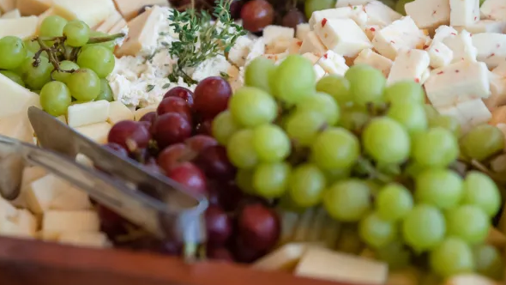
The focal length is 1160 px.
Is the red grape cluster at [195, 172] small enough across to fit a 20 centimetres opening? -> Yes
what is distance between the red grape cluster at [195, 172] and the green grape cluster at [367, 160]
(in cm) A rough figure will do. -> 8 centimetres
